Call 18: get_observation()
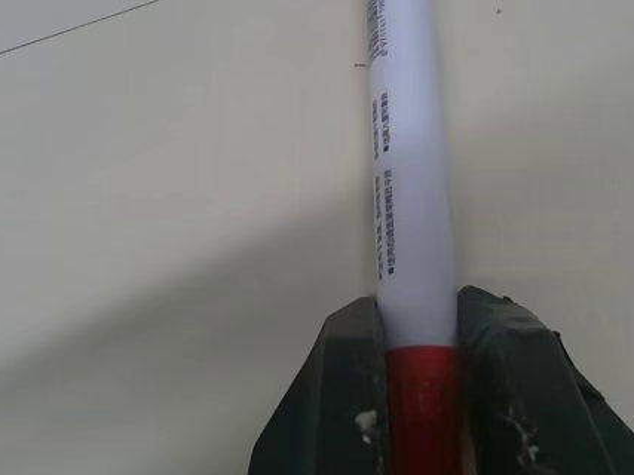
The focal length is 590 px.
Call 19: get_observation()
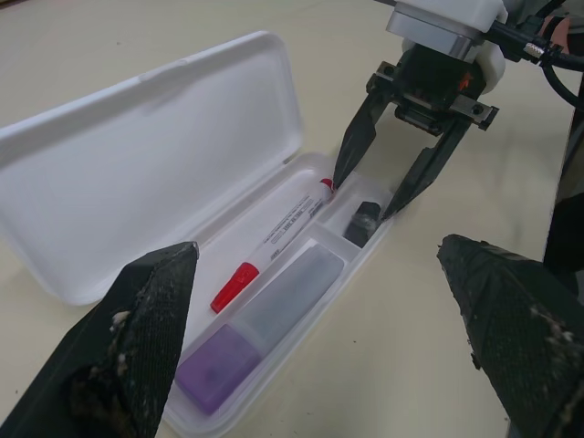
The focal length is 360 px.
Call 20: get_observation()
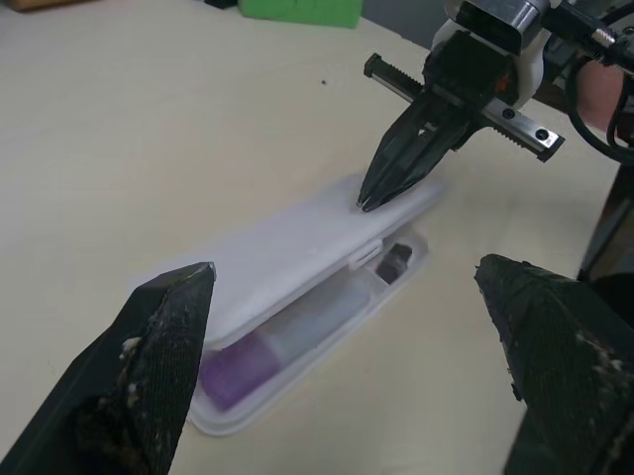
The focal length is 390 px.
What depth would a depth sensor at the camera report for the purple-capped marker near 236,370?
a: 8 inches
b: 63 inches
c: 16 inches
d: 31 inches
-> a
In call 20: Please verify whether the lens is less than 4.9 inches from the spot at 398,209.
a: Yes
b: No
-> b
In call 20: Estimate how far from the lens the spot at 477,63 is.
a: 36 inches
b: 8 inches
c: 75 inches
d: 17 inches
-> b
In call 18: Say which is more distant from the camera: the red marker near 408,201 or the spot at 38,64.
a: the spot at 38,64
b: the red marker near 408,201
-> a
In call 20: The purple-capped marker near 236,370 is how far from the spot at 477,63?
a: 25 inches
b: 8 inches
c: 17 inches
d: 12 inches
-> b
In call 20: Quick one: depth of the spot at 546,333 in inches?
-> 3 inches.
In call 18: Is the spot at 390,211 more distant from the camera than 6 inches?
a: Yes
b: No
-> b
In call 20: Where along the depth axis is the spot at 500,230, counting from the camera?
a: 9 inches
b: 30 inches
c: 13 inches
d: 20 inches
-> c
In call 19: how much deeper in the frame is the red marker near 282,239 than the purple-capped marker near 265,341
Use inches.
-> 2 inches.
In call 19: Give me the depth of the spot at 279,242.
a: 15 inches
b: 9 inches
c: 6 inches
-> b
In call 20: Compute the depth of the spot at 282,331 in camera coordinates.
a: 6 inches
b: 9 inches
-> b
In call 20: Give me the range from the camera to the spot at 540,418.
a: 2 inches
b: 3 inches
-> b
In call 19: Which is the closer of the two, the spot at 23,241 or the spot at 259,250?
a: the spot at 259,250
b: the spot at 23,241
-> b
